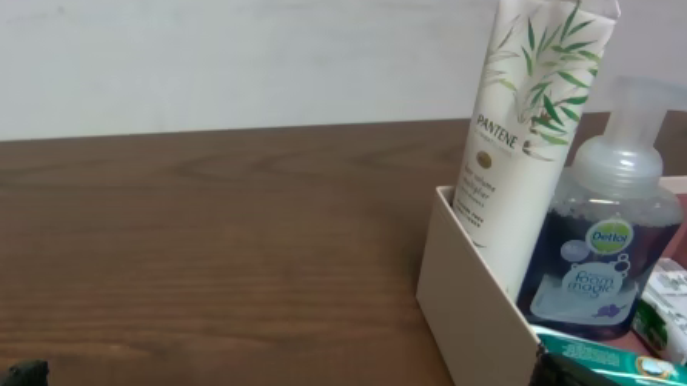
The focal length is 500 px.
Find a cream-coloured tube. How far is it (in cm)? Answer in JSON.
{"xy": [552, 25], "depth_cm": 22.0}
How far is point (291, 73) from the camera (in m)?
0.59
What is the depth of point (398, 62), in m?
0.60
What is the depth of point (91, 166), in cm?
53.6
